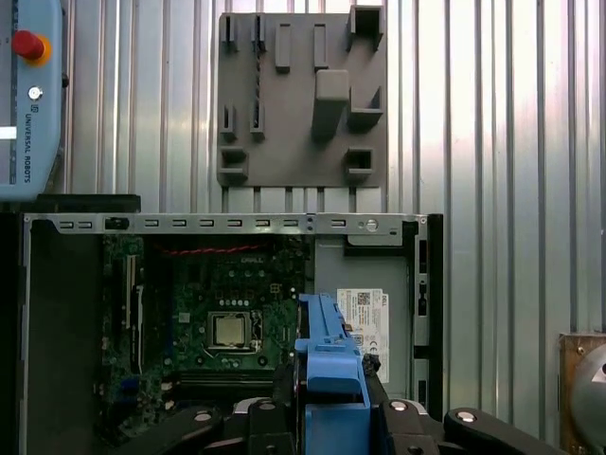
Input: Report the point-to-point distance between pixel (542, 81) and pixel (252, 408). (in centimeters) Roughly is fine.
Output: 54 cm
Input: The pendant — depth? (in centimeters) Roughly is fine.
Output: 43 cm
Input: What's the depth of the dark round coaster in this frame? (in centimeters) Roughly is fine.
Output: I'd need a view that shows the dark round coaster, and this one doesn't.
